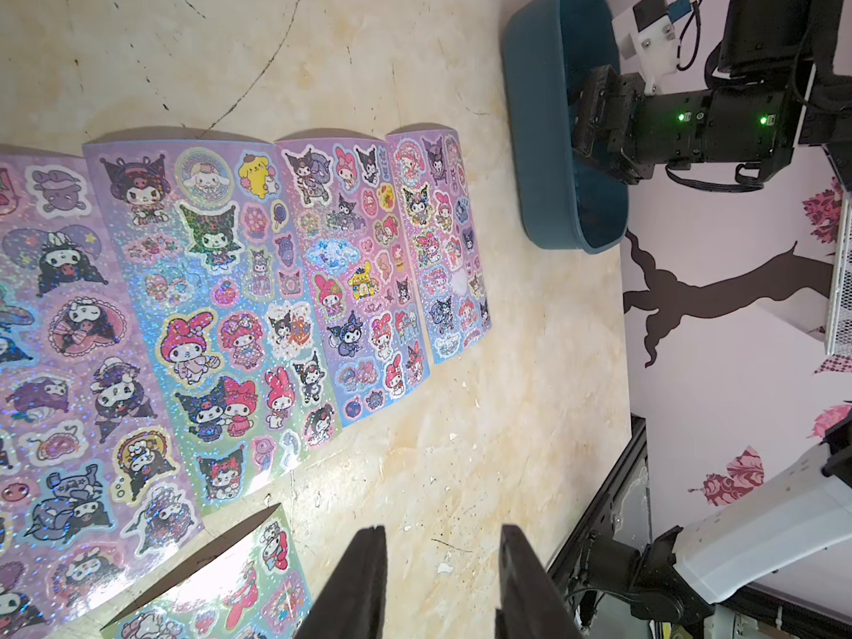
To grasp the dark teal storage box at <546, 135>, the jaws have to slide right.
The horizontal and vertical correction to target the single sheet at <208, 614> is 114 millimetres to the left and 126 millimetres down.
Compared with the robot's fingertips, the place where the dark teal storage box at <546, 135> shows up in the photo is higher.
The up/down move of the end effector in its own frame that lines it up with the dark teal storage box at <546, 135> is 65 millimetres up.
